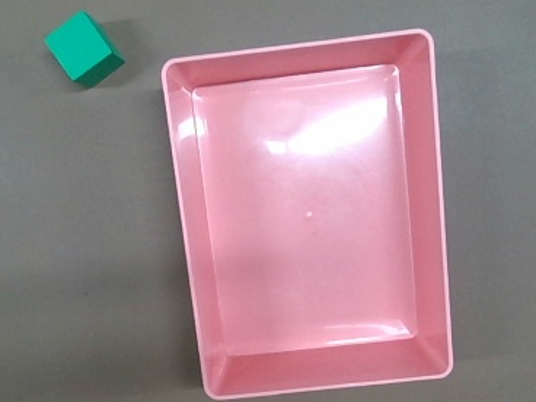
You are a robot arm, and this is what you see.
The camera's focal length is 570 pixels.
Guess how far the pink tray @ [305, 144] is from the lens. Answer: About 60 cm.
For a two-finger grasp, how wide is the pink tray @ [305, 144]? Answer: About 25 cm.
